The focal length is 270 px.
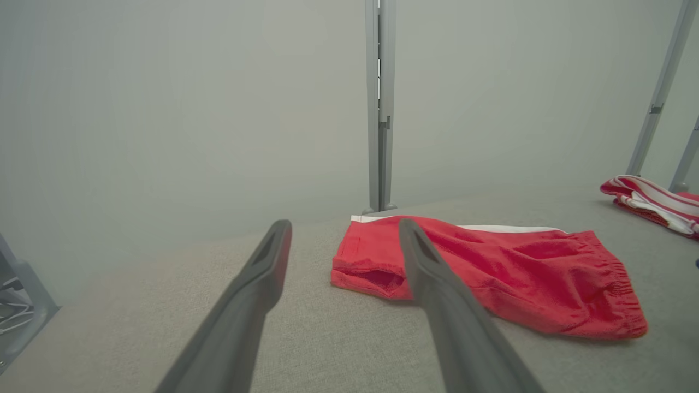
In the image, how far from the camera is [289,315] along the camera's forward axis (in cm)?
26.4

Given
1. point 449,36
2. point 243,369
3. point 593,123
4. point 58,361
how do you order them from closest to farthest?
point 243,369 → point 58,361 → point 449,36 → point 593,123

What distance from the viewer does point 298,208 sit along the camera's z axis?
0.733 m

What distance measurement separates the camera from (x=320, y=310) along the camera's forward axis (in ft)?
0.879

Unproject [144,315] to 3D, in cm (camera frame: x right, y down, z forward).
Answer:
(-22.0, 13.5, 28.2)

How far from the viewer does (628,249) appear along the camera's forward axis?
1.072 feet

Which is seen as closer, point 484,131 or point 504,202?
point 504,202

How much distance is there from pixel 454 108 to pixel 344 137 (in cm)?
31.8

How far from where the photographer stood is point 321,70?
0.627 m

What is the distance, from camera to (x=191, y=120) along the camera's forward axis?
0.591m

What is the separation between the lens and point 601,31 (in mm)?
729

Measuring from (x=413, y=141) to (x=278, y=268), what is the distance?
71.8 cm

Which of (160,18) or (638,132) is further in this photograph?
(638,132)

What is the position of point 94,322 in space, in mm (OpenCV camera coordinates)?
(-279, 144, 280)

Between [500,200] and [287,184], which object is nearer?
[500,200]

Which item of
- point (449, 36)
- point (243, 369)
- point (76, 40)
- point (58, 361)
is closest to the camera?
point (243, 369)

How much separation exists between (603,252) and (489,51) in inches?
25.31

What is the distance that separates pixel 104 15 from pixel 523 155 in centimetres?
109.3

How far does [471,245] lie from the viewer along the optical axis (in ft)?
0.956

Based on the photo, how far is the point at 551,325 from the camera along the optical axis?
217 millimetres

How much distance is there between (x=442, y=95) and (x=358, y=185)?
332 millimetres

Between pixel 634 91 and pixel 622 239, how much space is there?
32.51 inches

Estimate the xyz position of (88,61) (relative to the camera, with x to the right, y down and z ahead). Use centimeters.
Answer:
(-51.0, -25.3, 49.7)
